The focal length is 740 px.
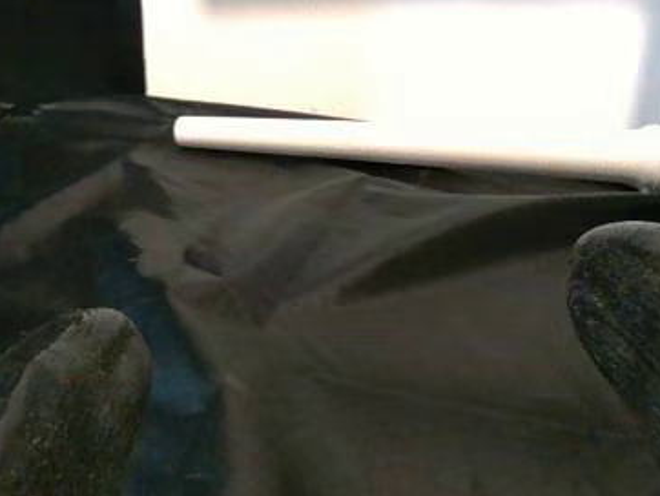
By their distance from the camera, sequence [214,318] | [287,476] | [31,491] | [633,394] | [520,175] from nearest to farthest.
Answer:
1. [31,491]
2. [633,394]
3. [287,476]
4. [214,318]
5. [520,175]

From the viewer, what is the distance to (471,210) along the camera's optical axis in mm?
489

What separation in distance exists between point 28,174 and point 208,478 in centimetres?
37.4

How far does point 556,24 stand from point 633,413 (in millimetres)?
602

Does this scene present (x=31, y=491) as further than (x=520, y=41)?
No

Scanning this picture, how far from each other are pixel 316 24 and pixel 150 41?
178mm

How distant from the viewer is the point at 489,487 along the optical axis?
308 millimetres

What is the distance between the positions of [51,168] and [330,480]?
0.41 meters

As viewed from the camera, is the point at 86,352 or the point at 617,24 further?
the point at 617,24

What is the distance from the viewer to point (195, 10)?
2.339 feet

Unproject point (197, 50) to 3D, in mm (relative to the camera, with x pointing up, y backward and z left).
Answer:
(200, -726, 134)

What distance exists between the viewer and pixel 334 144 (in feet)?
1.99

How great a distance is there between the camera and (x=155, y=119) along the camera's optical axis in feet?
2.33

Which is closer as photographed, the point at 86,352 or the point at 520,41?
the point at 86,352

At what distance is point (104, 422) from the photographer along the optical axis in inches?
3.22

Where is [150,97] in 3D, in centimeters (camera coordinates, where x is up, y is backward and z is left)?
(15.7, -74.8, 18.8)

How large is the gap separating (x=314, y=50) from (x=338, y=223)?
25.8 cm

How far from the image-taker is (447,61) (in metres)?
0.67

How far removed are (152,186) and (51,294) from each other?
0.18m

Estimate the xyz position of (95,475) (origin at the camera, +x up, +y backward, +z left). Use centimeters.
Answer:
(-2.4, -7.8, 2.5)

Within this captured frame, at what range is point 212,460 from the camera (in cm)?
30.1

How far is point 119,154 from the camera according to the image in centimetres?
63.9

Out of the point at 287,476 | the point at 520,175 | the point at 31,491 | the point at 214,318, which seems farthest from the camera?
the point at 520,175
